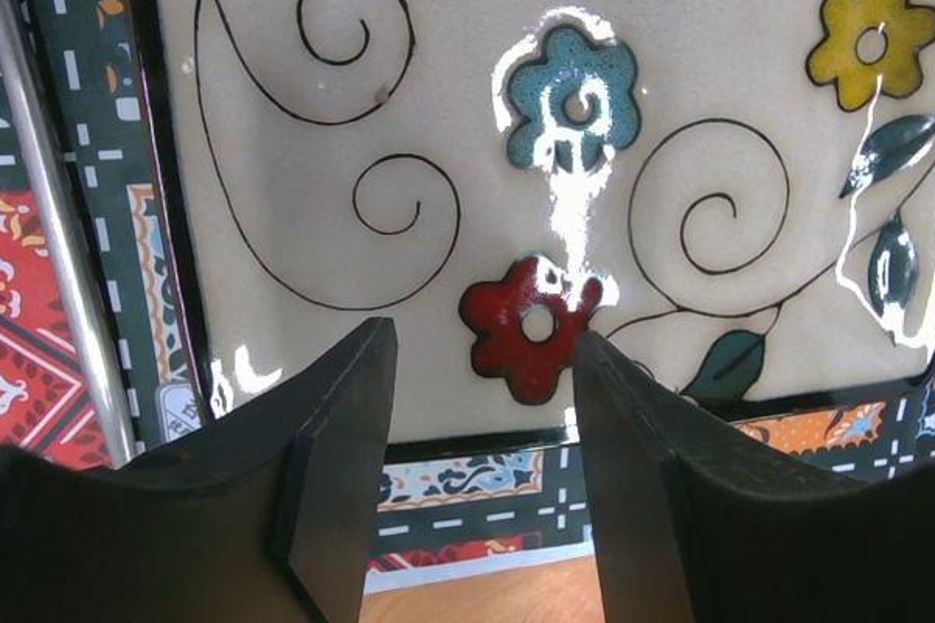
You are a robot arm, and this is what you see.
Input: Which way to the shiny silver utensil handle at <81, 297> from the tool tip, left or right?
Output: left
Input: How much reach is still needed along the approach axis to get level with the shiny silver utensil handle at <81, 297>?
Output: approximately 1.1 centimeters
